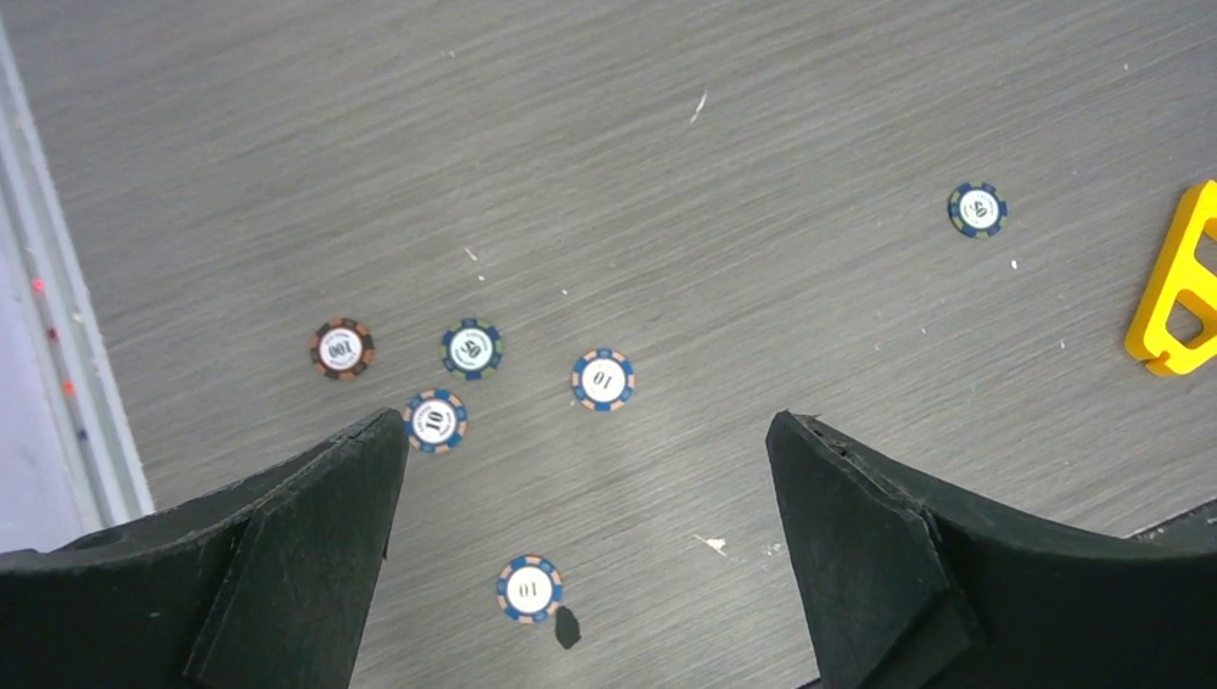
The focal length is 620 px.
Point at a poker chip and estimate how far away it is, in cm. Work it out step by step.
Location: (602, 376)
Endpoints: (571, 380), (635, 380)
Span in the image = 635 - 571 = 64 px
Actual span: about 4.1 cm
Distance = focal length * actual span / span in the image = 620 * 4.1 / 64 = 39.7 cm
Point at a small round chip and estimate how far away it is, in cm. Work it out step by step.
Location: (340, 343)
Endpoints: (310, 349), (373, 349)
Span in the image = 373 - 310 = 63 px
Actual span: about 4.1 cm
Distance = focal length * actual span / span in the image = 620 * 4.1 / 63 = 40.3 cm
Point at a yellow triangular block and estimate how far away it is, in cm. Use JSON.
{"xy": [1180, 280], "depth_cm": 40.5}
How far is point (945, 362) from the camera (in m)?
0.411
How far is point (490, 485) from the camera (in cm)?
39.4
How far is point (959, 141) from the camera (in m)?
0.431
